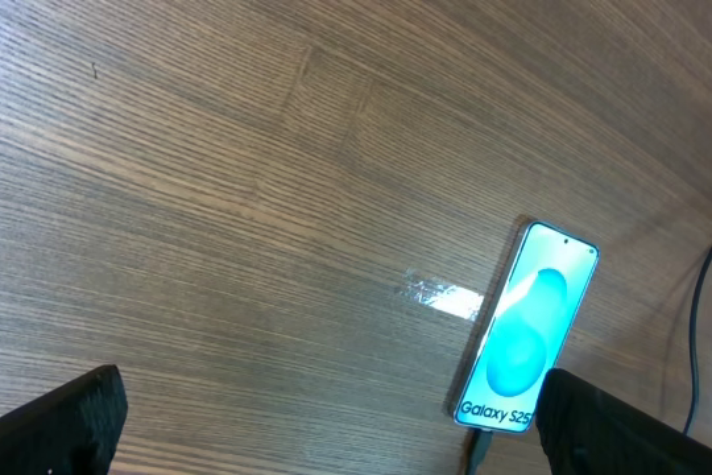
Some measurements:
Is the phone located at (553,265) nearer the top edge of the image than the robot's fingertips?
Yes.

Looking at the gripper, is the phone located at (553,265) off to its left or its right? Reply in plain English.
I'm going with right.

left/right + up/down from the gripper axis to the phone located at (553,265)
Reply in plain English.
It's 0.145 metres to the right and 0.070 metres down.

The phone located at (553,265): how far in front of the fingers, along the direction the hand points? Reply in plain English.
It's 0.178 metres.

